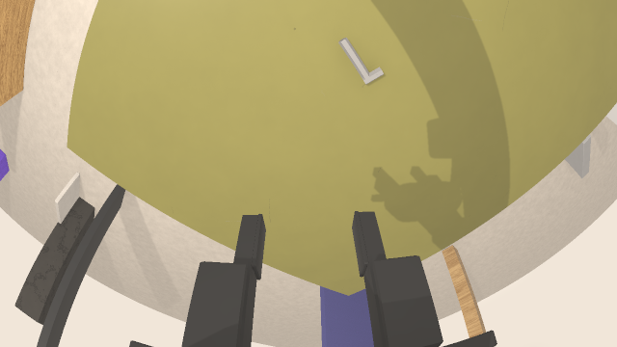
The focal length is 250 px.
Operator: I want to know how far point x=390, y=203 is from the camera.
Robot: 0.332 m
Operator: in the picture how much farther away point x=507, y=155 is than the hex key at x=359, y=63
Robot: 0.072 m
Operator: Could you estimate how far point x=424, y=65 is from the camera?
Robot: 0.210 m
